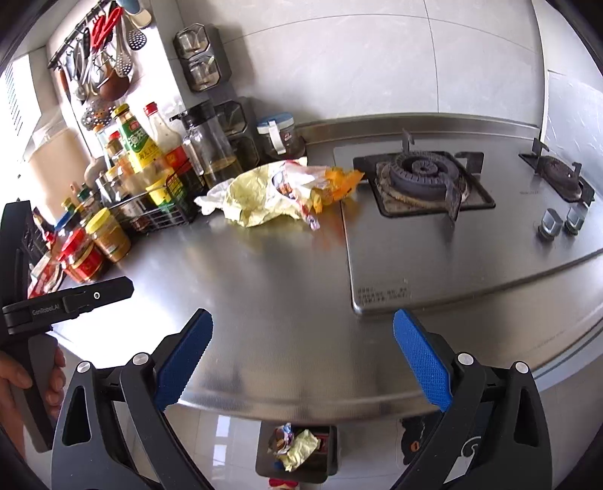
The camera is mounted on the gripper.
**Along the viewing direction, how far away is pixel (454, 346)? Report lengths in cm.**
Around 16.2cm.

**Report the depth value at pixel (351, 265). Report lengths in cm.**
It's about 24.5cm away.

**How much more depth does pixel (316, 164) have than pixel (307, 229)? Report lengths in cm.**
Roughly 13.9cm farther from the camera.

